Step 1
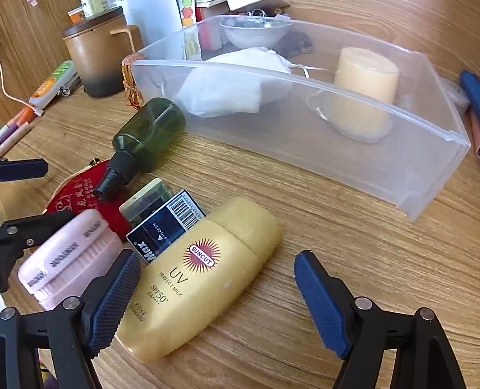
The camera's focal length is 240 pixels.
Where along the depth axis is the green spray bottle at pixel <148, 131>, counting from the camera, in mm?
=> Approximately 167 mm.
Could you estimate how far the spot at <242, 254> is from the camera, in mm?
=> Approximately 118 mm.
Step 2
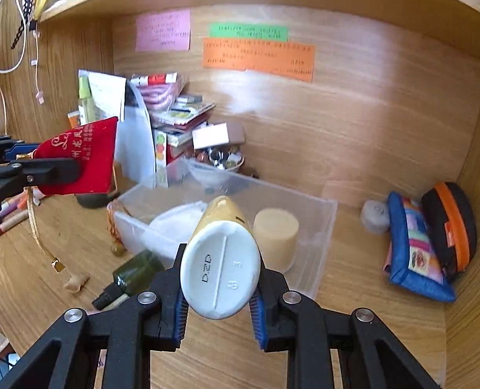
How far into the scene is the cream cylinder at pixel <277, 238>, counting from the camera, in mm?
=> Approximately 263 mm.
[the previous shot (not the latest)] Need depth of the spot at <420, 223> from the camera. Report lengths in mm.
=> Approximately 147 mm.
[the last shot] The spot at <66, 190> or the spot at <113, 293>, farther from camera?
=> The spot at <113, 293>.
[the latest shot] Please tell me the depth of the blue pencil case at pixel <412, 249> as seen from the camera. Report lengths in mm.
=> Approximately 262 mm.
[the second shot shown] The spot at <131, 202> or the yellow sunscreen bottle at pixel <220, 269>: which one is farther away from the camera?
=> The spot at <131, 202>.
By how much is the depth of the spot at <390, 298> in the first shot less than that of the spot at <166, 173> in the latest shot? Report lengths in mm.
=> 248 mm.
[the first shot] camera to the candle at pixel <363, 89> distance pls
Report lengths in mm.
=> Approximately 158 mm.
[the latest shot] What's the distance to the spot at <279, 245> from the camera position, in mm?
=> Approximately 267 mm.
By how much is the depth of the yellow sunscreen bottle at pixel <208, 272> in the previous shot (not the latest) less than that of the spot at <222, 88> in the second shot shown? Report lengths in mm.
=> 326 mm.
